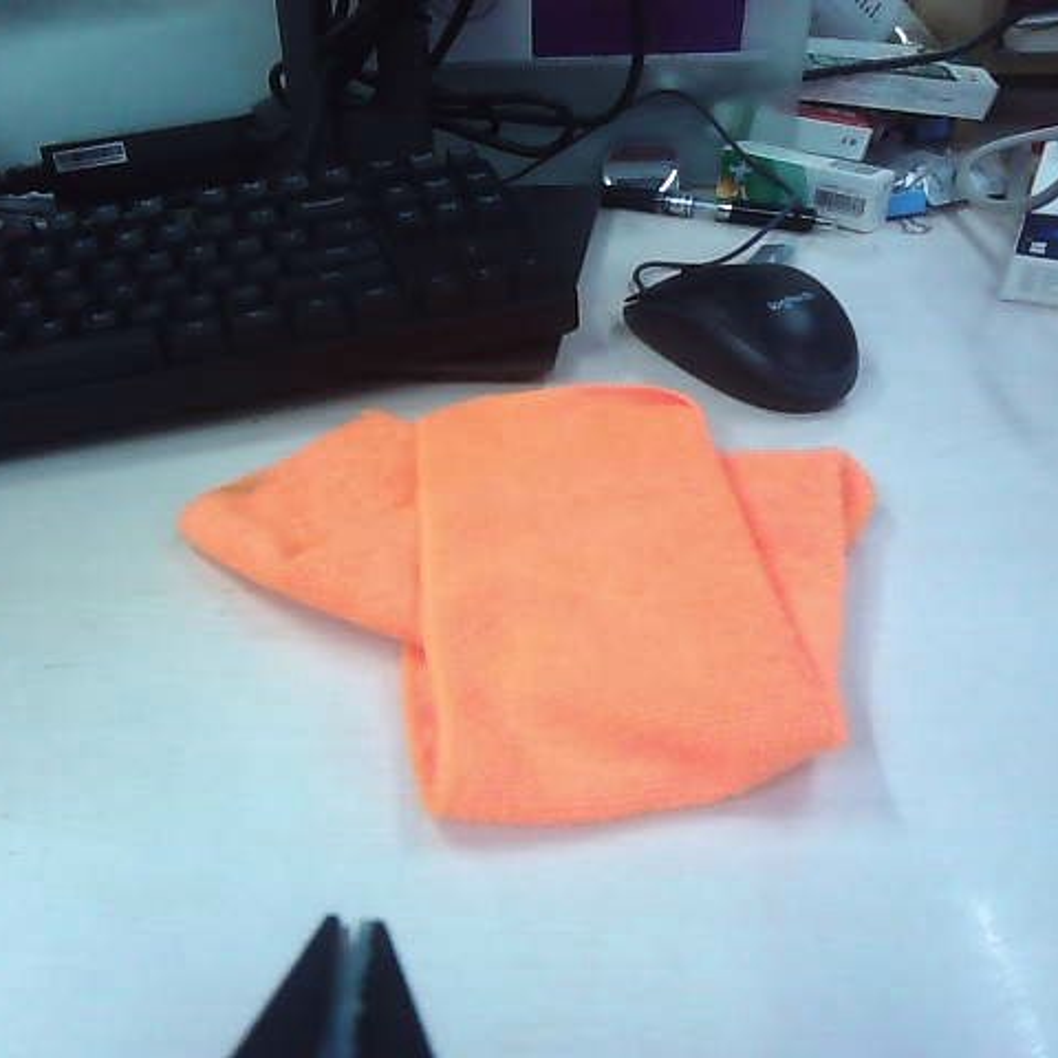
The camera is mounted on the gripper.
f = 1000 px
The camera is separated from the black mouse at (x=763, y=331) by 38cm.
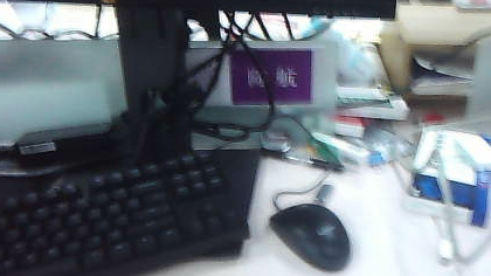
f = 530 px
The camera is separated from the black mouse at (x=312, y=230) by 57cm.
